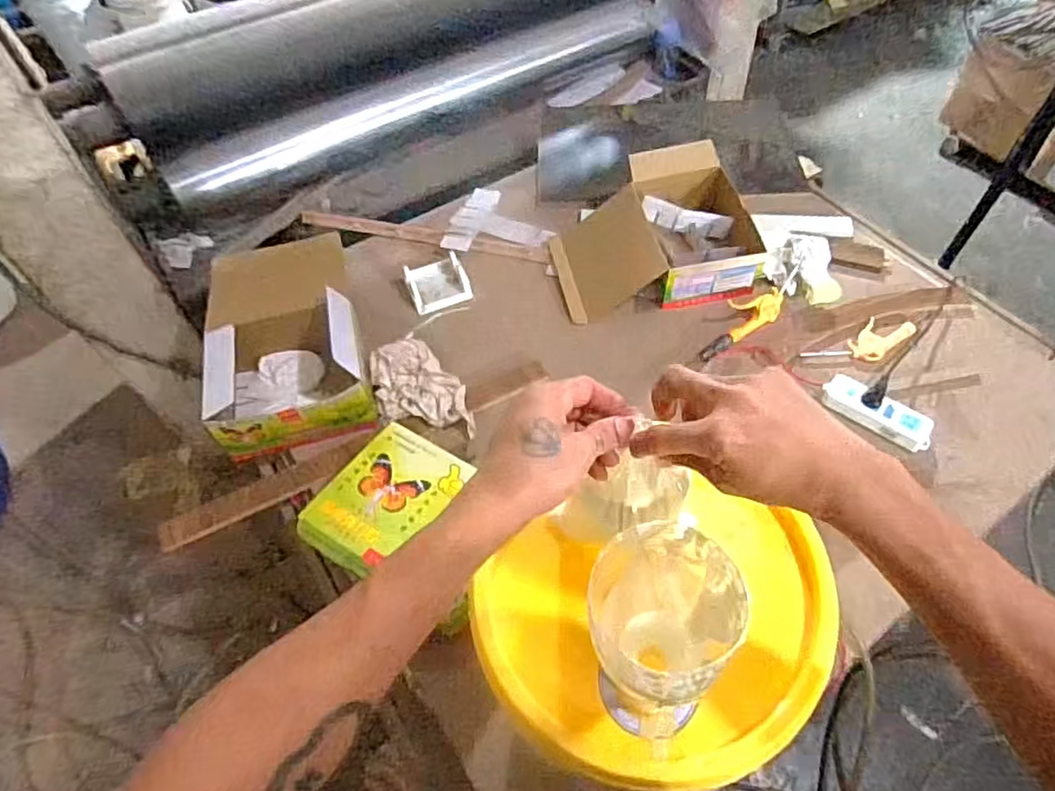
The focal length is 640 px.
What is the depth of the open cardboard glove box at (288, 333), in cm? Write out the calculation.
Edge pixels: (252, 250), (294, 449)
Physical span ≈ 34.4 cm
Span in the image = √((294 - 252)² + (449 - 250)²) = 203 px
Depth = focal length · physical span / span in the image = 640 · 34.4 / 203 = 108.5 cm
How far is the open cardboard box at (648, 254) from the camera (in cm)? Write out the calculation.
Edge pixels: (550, 260), (752, 217)
Physical span ≈ 39.7 cm
Span in the image = √((752 - 550)² + (260 - 217)²) = 207 px
Depth = focal length · physical span / span in the image = 640 · 39.7 / 207 = 122.7 cm
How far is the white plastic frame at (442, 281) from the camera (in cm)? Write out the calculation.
Edge pixels: (409, 297), (467, 274)
Physical span ≈ 12.0 cm
Span in the image = √((467 - 409)² + (297 - 274)²) = 62 px
Depth = focal length · physical span / span in the image = 640 · 12.0 / 62 = 123.9 cm
